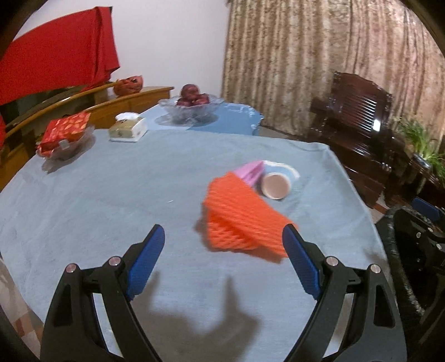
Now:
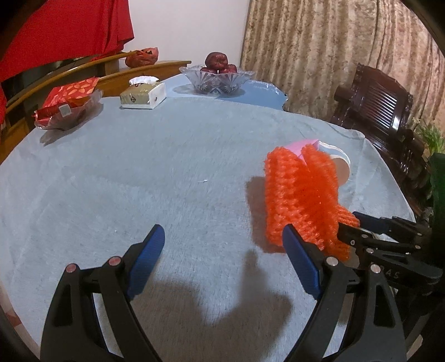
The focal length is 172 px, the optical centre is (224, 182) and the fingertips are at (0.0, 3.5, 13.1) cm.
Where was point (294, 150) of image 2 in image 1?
[240, 172]
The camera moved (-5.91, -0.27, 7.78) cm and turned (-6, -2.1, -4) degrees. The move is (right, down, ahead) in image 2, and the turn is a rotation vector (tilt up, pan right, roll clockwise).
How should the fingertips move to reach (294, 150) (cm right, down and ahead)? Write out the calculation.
Match in image 1: (240, 172)
Lens distortion: too large to triangulate
Depth by eye ≈ 23.4 cm
Right of the camera ≈ 10.2 cm
Down from the camera ≈ -4.7 cm
From the fingertips = (right, down, depth) − fingertips = (10.2, -4.7, 23.4) − (0.0, 3.5, 13.1) = (10.2, -8.2, 10.3) cm
Would the fingertips close on that exact spot? no
